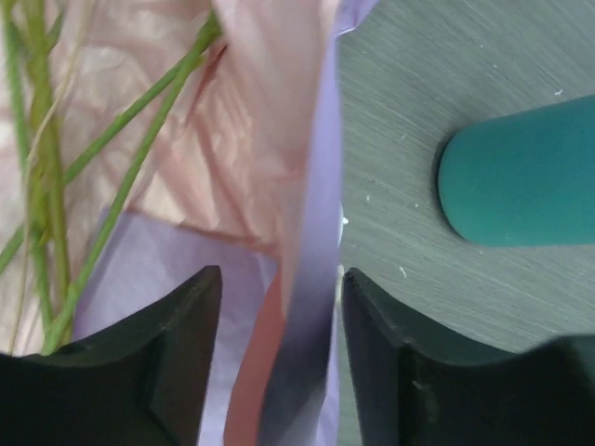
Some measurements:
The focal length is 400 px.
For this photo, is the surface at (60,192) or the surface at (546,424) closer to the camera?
The surface at (546,424).
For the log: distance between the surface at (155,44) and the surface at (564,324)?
42.0 cm.
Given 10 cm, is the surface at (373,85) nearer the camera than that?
No.
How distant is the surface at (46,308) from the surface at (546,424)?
21.3 cm.
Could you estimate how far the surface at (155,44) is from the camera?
20.7 cm.
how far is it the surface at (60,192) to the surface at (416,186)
23.2 cm.
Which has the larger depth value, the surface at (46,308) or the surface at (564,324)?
The surface at (564,324).
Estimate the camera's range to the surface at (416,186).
30.3 cm.
